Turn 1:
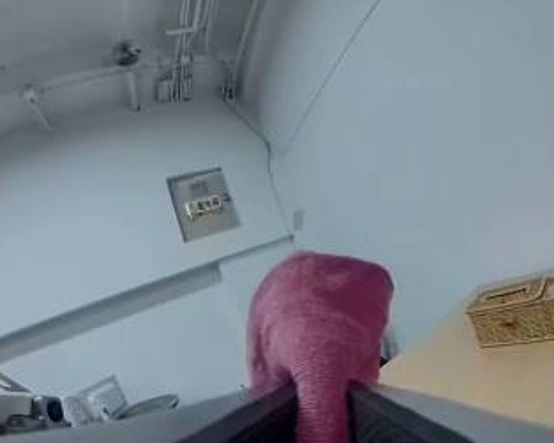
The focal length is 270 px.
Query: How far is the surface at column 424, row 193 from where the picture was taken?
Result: 1.17 metres.
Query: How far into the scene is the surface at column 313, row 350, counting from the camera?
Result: 0.10 metres.
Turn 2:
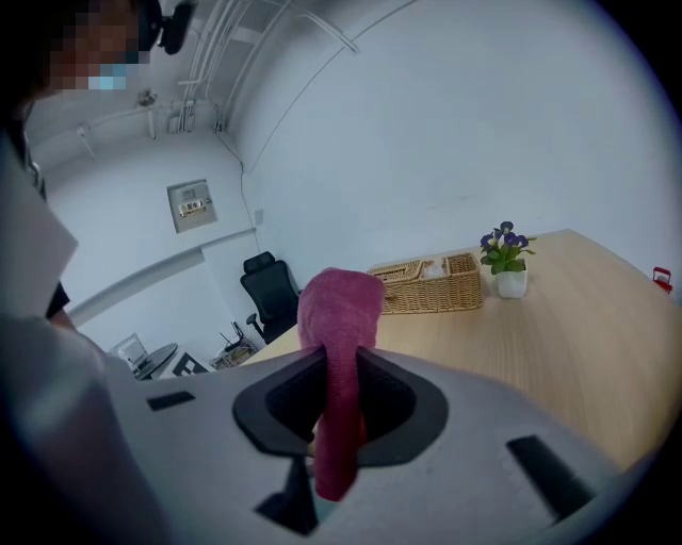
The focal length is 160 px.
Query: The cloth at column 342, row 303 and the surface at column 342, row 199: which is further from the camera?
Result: The surface at column 342, row 199.
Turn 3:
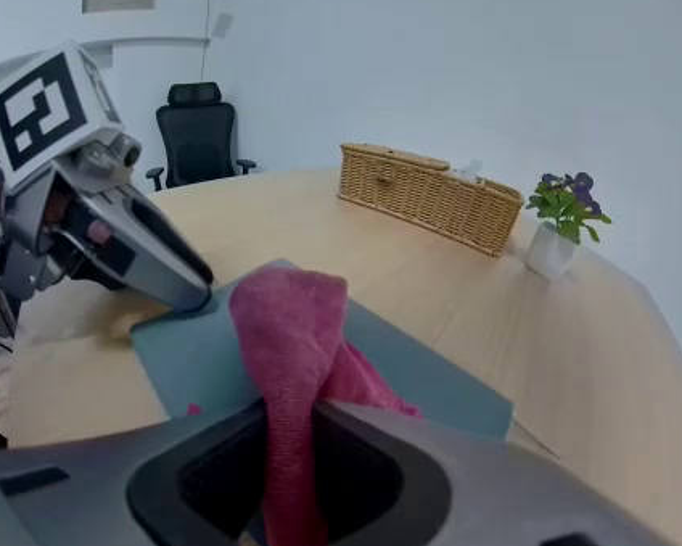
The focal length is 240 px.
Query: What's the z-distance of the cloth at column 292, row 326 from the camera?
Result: 0.11 metres.
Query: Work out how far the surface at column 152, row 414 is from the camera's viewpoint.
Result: 0.10 metres.
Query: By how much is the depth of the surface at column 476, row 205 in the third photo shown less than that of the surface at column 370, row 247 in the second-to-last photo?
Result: 0.71 metres.
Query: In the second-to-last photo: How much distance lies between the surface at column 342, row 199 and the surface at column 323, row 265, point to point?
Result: 0.63 metres.
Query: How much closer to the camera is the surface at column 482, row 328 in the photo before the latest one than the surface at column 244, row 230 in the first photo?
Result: 2.15 metres.
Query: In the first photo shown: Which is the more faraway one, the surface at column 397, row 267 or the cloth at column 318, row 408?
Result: The surface at column 397, row 267.
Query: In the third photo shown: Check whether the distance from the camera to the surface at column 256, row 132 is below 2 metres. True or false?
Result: True.
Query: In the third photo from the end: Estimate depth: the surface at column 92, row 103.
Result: 2.30 metres.
